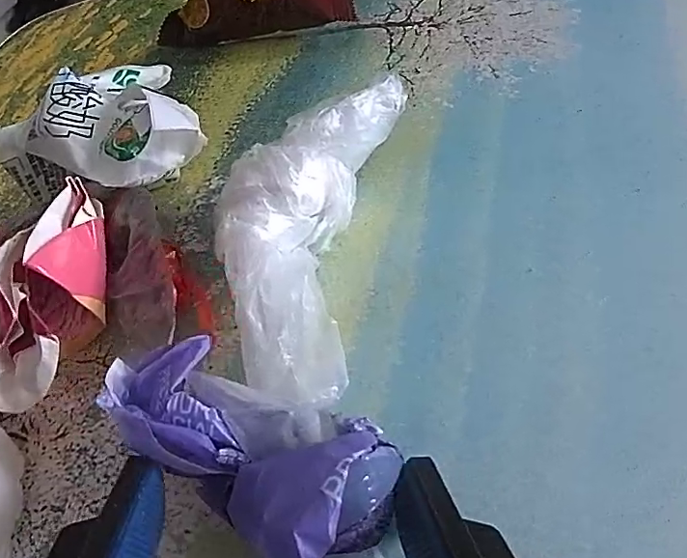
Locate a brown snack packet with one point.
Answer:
(259, 2)

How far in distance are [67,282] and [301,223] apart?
6.9 centimetres

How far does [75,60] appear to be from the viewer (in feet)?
1.137

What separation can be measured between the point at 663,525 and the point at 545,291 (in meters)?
0.070

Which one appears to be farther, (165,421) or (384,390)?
(384,390)

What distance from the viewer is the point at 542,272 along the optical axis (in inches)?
6.32

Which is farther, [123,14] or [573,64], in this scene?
[123,14]

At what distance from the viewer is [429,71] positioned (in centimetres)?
23.4

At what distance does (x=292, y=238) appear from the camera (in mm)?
162

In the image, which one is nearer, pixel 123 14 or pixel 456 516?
pixel 456 516

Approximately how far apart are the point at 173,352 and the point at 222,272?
0.068m

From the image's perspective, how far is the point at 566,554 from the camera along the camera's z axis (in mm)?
112

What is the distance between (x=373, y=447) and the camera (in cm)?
11.1

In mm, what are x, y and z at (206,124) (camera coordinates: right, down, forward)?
(-58, -68, 246)

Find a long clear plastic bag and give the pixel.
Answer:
(289, 239)

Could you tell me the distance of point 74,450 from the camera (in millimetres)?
156

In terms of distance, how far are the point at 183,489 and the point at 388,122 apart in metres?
0.120

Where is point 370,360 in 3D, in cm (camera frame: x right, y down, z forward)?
(0.7, 2.1, 15.5)

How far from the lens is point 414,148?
8.07 inches

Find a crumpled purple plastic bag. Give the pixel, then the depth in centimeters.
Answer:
(289, 481), 10.6 centimeters
